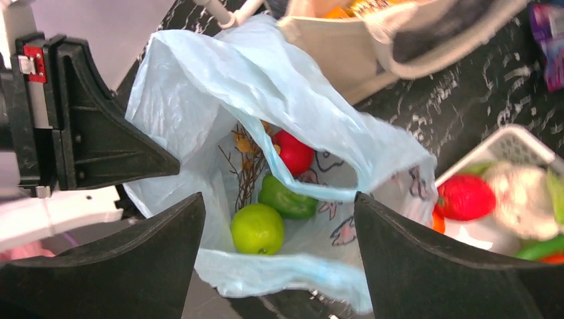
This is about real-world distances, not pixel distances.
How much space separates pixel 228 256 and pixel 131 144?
0.12 metres

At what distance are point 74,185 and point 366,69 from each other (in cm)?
36.3

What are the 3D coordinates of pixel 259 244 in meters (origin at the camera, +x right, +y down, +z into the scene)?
(-0.031, 0.111, 0.392)

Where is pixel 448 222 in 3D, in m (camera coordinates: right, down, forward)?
(0.258, 0.093, 0.445)

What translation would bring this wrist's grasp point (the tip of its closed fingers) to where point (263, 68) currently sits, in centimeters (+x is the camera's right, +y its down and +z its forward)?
(-1.1, -8.2, 4.3)

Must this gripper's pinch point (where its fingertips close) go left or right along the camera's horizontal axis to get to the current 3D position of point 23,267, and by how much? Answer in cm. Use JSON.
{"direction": "left", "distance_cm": 4.0}

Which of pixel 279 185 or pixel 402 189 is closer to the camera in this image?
pixel 402 189

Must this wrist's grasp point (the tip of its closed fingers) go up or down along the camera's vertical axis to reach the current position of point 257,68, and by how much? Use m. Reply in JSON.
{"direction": "up", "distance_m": 0.082}

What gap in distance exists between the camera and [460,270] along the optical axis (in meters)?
0.06

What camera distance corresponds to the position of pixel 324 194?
21.5cm

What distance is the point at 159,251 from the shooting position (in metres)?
0.10

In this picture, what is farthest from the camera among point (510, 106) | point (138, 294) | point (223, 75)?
point (510, 106)

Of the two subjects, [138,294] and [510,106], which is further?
[510,106]

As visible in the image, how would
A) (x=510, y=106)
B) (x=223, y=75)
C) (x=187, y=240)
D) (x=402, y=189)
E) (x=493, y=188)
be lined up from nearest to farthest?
1. (x=187, y=240)
2. (x=223, y=75)
3. (x=402, y=189)
4. (x=493, y=188)
5. (x=510, y=106)

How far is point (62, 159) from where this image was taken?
19.4cm

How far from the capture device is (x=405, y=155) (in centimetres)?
21.4

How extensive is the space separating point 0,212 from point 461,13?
1.893 ft

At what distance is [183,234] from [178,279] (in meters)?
0.02

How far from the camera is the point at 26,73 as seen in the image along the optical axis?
6.30 inches

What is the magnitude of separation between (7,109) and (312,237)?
366 millimetres

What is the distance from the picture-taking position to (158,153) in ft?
0.78

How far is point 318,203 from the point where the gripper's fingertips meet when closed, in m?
0.34

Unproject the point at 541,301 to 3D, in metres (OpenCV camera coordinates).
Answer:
(0.042, 0.023, 0.046)

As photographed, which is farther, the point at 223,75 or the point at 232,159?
the point at 232,159

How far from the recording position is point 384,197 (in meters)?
0.32

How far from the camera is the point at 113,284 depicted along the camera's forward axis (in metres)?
0.07

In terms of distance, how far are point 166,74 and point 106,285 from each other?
19.8 centimetres
